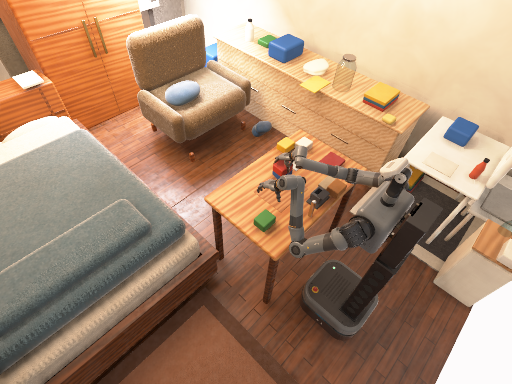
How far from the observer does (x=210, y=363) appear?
6.849 ft

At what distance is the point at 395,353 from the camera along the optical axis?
2.20 meters

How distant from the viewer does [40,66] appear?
113.15 inches

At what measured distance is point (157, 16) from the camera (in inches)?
159.27

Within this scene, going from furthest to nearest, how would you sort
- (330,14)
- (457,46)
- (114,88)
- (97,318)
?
(114,88)
(330,14)
(457,46)
(97,318)

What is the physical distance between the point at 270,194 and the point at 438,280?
1.60 meters

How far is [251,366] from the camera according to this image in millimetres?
2088

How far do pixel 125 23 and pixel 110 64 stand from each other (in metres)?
0.44

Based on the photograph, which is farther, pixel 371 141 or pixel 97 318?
pixel 371 141

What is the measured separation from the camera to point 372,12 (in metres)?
2.86

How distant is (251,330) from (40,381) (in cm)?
127.0

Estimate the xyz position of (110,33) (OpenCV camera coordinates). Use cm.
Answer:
(-146.6, -159.7, 314.4)

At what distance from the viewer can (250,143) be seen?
11.637 feet

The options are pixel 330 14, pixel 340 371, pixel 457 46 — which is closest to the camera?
pixel 340 371

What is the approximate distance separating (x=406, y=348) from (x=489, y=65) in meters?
2.27

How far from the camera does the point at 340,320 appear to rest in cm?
208.7

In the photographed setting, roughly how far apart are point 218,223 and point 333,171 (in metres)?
0.86

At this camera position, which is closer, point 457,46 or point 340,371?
point 340,371

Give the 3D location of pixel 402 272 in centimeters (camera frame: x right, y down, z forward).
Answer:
(122.4, 67.3, 260.8)

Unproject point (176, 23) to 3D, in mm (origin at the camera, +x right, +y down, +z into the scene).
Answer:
(-765, -1621, 3002)

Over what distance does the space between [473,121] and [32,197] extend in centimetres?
359.2

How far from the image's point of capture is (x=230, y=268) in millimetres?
2557
